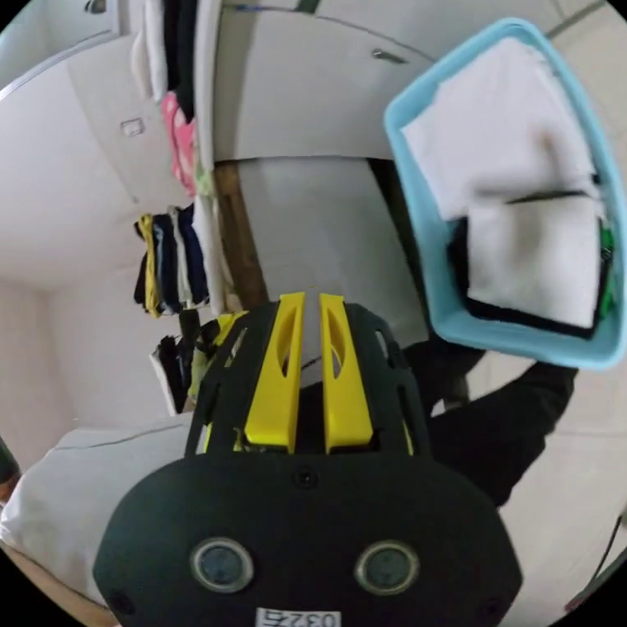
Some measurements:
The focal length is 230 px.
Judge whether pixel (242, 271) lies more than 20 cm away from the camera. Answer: yes
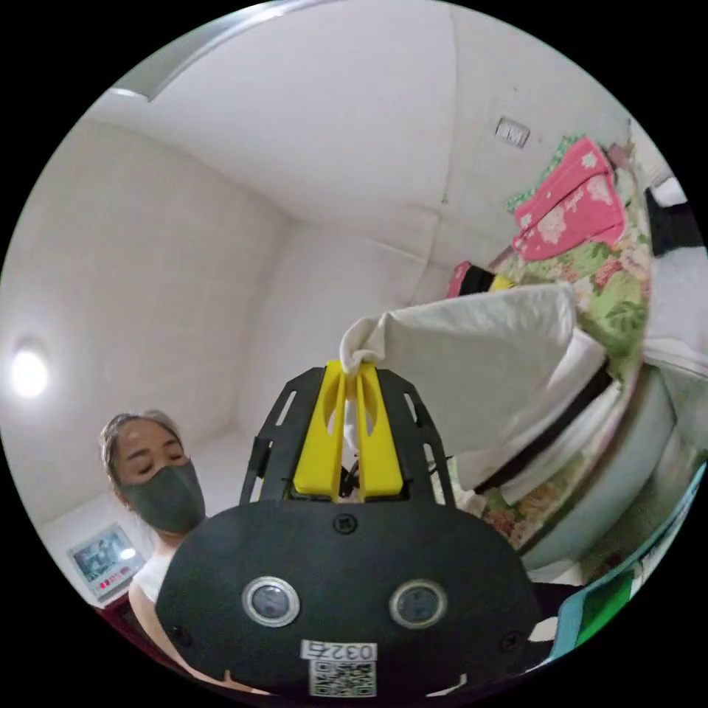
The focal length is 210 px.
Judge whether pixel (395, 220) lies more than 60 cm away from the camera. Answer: yes
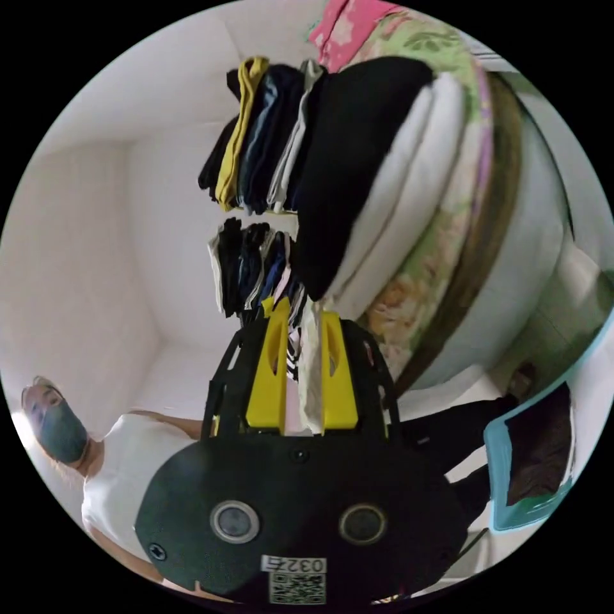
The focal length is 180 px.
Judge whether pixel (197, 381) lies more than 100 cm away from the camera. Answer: yes
